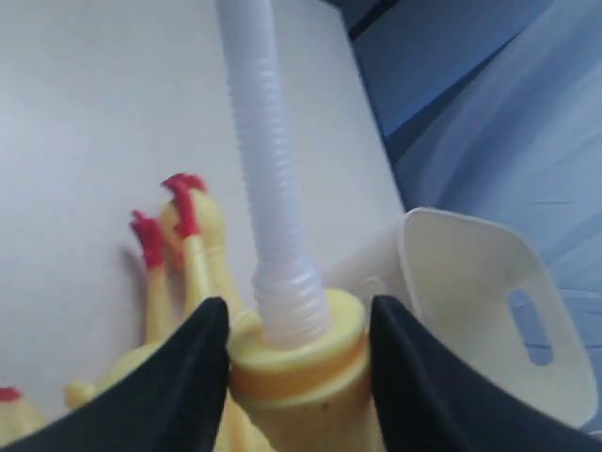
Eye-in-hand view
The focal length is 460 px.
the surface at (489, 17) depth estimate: 36.9 in
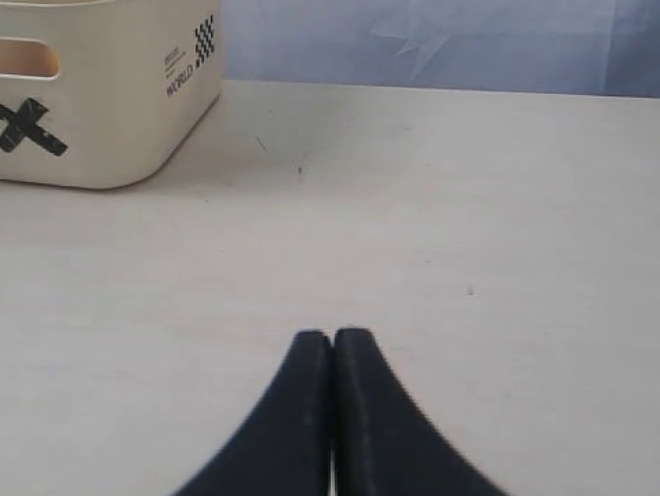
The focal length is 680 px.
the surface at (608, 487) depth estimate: 12.1 in
